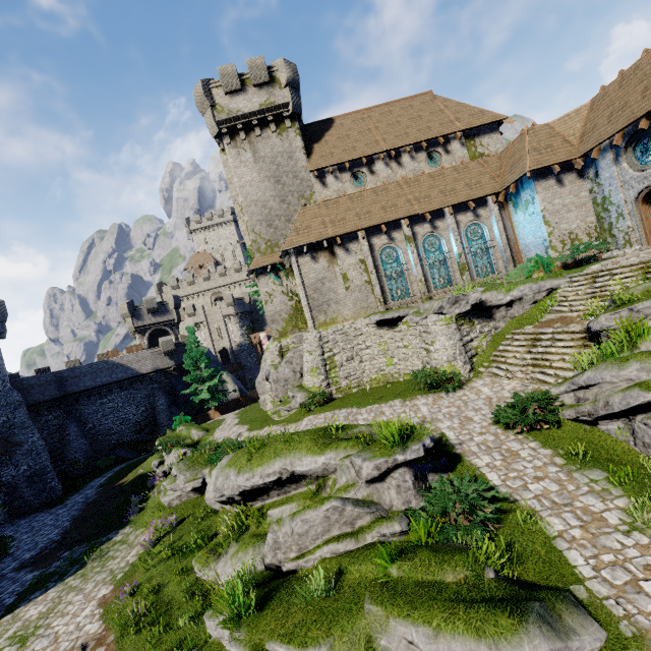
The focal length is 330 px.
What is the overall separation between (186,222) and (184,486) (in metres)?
68.0

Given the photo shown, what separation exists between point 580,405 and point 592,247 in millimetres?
12092

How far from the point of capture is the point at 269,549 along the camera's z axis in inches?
309

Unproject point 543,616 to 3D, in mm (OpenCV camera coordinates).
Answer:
(3056, 4081, 4559)

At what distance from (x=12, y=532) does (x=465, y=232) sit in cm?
3645

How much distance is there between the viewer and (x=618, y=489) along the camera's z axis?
23.4 feet

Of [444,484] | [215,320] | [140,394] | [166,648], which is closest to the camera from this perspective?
[444,484]

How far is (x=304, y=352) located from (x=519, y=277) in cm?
1462

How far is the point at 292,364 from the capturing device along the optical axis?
22.9 meters

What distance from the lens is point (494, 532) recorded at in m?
6.76

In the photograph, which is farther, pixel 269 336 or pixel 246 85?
pixel 269 336

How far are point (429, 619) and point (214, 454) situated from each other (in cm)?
1428

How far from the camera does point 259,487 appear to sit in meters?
11.4

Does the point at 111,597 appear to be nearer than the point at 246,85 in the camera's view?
Yes

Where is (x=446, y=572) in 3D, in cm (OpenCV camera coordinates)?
(207, 424, 560)

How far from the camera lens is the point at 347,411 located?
16.3m

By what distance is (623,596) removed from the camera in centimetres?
510

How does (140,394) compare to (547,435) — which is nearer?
(547,435)

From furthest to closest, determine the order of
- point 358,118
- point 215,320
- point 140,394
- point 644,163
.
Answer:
point 215,320 → point 140,394 → point 358,118 → point 644,163

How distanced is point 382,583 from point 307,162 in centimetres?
2584

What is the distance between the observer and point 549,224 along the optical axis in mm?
19109

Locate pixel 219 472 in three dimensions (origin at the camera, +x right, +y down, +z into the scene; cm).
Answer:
(-424, 587, 1299)

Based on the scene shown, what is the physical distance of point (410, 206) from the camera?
21953mm
